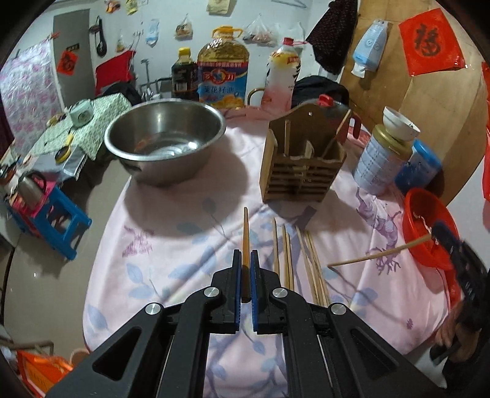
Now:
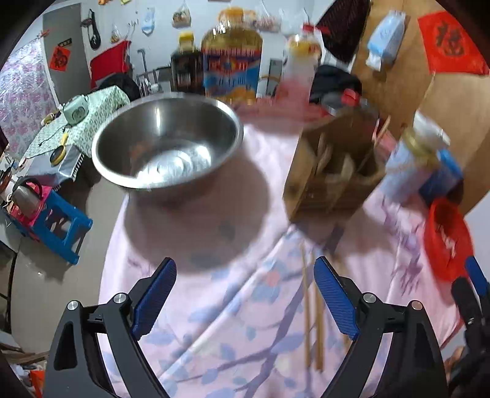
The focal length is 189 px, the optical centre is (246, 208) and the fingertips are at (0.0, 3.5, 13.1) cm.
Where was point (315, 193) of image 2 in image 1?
[282, 171]
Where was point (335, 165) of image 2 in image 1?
[300, 150]
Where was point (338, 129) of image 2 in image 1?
[301, 119]
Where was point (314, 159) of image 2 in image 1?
[275, 140]
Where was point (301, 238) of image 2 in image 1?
[273, 215]
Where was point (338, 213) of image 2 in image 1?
[310, 196]
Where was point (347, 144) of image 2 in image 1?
[313, 134]
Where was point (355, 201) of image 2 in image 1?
[324, 184]
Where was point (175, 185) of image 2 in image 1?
[167, 161]
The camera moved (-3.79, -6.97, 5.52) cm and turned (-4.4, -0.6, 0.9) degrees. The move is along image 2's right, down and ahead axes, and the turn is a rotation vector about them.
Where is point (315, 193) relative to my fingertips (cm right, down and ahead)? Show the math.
Same point in image 1: (282, 171)
Lens distortion: small
Without the rotation = (282, 171) rotated by (4.4, 0.6, -0.9) degrees = (284, 155)
Parallax in y = 155 − 193 = -38 px
Pixels from centre = 155 − 208 = -53 px
Depth = (focal length × move down − pixels from centre × move ahead) ÷ parallax = (189 × (-6.97) − (-53) × 5.52) ÷ (-38) = (-1317.33 − (-292.56)) ÷ (-38) = -1024.77 ÷ (-38) = 27.0 cm
Right of the camera ≈ 10.5 cm
Down from the camera ≈ -2.3 cm
Offset = (right, down, depth) − fingertips = (10.5, -2.3, 27.0) − (0.0, 3.5, 13.1) = (10.5, -5.8, 13.9) cm
Between the fingers? no
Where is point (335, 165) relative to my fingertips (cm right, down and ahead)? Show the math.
Same point in image 1: (300, 150)
Lens distortion: too large to triangulate
Depth ≈ 27.3 cm
Right of the camera ≈ 14.3 cm
Down from the camera ≈ -6.8 cm
Offset = (right, down, depth) − fingertips = (14.3, -6.8, 27.3) − (0.0, 3.5, 13.1) = (14.3, -10.3, 14.2) cm
Between the fingers? no
